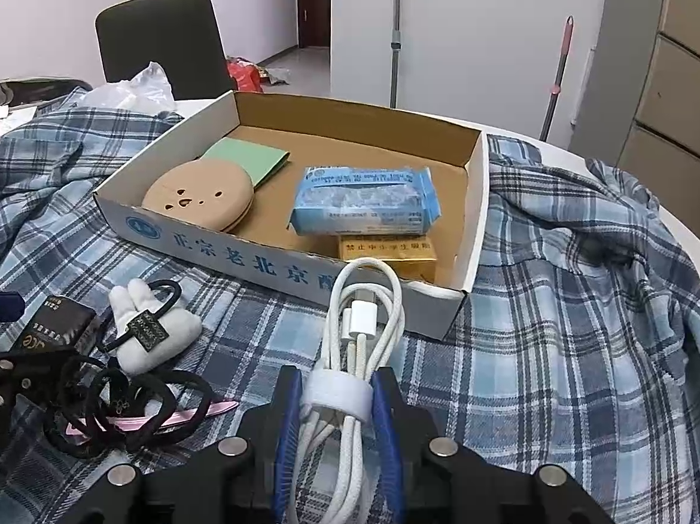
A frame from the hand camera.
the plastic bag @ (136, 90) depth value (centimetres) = 36.0
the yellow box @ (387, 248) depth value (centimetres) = 19.7
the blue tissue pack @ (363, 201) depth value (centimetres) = 19.0
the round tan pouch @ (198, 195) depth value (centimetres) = 23.5
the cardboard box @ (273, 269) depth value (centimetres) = 18.7
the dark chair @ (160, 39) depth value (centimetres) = 78.1
